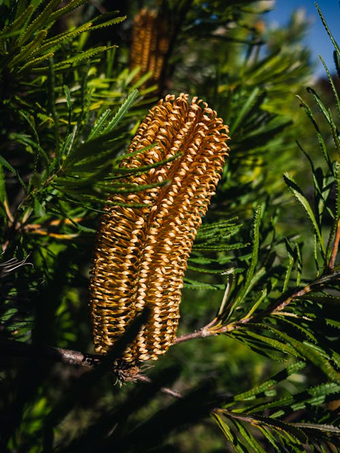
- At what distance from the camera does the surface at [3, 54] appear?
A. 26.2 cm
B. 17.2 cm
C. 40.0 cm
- A. 26.2 cm
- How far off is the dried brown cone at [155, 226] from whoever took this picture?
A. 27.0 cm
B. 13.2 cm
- A. 27.0 cm
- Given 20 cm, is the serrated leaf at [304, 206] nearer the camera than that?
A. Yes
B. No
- B. No
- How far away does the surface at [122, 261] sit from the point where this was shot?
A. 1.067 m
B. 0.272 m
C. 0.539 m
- B. 0.272 m
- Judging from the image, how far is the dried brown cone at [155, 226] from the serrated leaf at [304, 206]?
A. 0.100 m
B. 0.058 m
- A. 0.100 m
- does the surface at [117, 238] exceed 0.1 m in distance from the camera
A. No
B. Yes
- B. Yes
